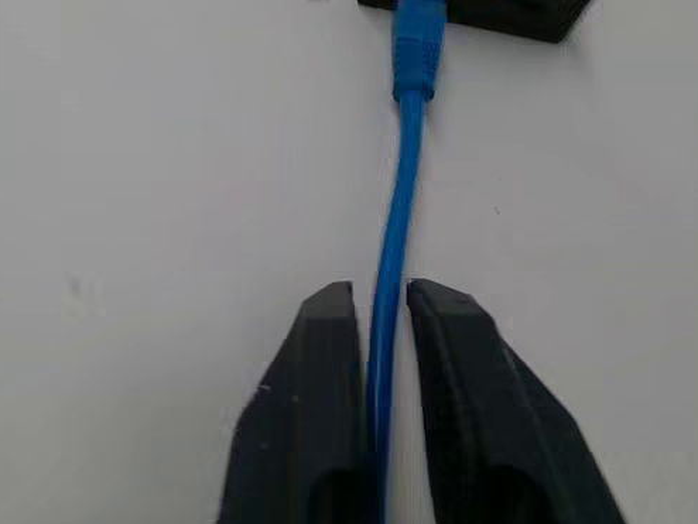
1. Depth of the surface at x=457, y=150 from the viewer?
Approximately 133 millimeters.
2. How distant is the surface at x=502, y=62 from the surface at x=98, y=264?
They're about 110 millimeters apart.
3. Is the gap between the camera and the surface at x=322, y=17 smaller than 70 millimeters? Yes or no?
no
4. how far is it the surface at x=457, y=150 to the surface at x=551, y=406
~77 millimeters
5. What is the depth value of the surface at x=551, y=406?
It's roughly 70 millimeters from the lens.
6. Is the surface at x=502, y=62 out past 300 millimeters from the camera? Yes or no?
no
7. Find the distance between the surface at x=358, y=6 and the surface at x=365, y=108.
Around 31 millimeters.
